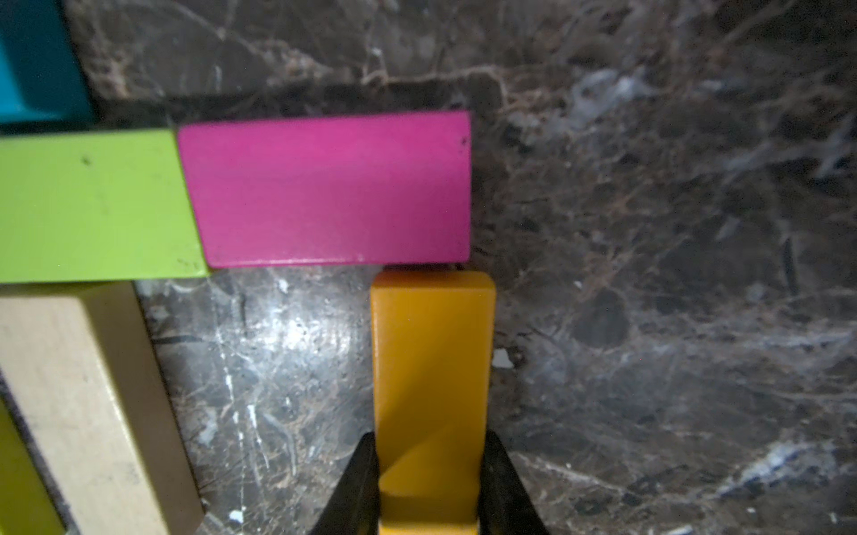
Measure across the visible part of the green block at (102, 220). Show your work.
True size ≈ 3.2 cm
Edges: (99, 131), (105, 280)
Apparent size = √((105 − 99)² + (280 − 131)²) = 149 px
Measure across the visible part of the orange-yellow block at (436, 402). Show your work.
True size ≈ 2.8 cm
Edges: (374, 402), (487, 402)
Apparent size = 487 − 374 = 113 px
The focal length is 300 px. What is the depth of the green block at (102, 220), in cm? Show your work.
Depth = focal length × true size ÷ apparent size = 300 × 3.2 ÷ 149 = 6.4 cm
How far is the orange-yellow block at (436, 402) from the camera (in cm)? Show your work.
Depth = focal length × true size ÷ apparent size = 300 × 2.8 ÷ 113 = 7.4 cm
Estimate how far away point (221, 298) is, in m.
0.088
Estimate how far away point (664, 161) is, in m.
0.074
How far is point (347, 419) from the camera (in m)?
0.100
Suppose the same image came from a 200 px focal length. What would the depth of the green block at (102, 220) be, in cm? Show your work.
Depth = focal length × true size ÷ apparent size = 200 × 3.2 ÷ 149 = 4.3 cm
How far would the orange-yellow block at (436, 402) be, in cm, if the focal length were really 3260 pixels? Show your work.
Depth = focal length × true size ÷ apparent size = 3260 × 2.8 ÷ 113 = 80.8 cm
